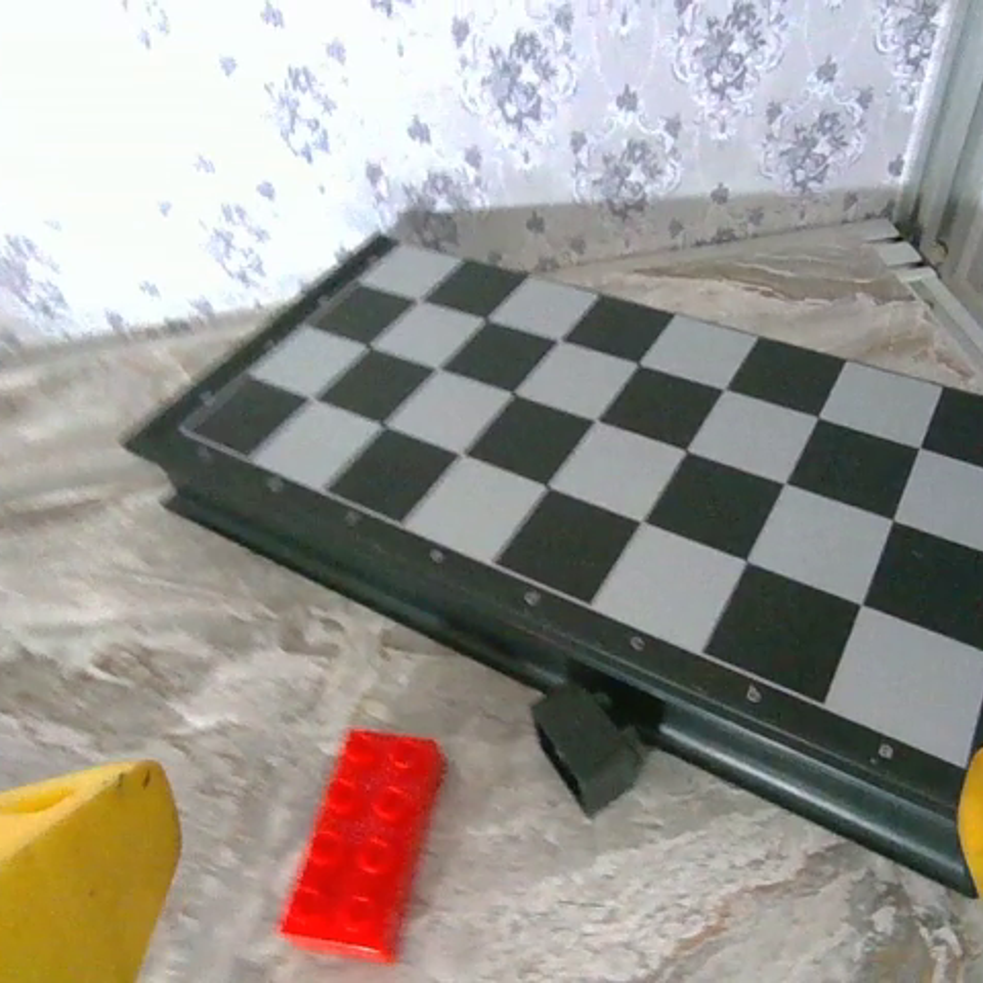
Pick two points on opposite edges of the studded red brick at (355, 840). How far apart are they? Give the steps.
True size ≈ 3.4 cm
Edges: (312, 829), (419, 857)
Size in pixels = √((419 − 312)² + (857 − 829)²) = 111 px
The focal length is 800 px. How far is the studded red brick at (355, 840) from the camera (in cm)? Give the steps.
Distance from the camera = focal length × true size / size in pixels = 800 × 3.4 / 111 = 24.5 cm
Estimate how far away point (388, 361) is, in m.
0.363
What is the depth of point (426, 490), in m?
0.308
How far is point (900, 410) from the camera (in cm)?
31.9
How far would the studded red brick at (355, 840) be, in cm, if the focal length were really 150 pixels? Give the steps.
Distance from the camera = focal length × true size / size in pixels = 150 × 3.4 / 111 = 4.6 cm
